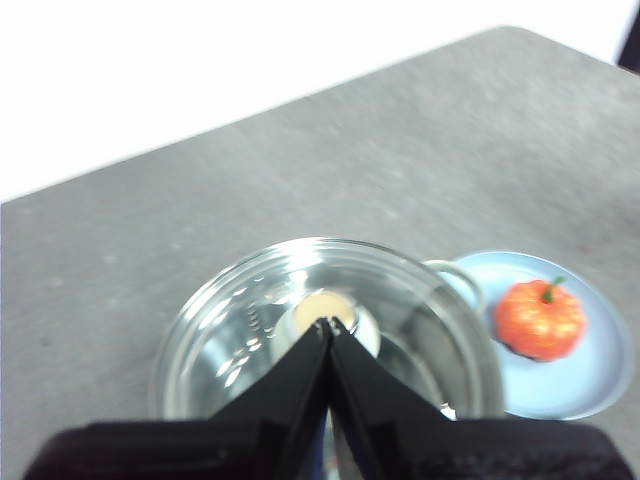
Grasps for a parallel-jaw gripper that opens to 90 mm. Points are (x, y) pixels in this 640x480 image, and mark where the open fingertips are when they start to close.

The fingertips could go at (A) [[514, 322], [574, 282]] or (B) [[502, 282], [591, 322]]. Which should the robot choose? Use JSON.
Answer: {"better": "B", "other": "slips"}

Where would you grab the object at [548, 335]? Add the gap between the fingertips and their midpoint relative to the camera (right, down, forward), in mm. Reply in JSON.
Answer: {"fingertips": [[495, 296], [586, 343]], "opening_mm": 90, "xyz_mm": [210, 78, 452]}

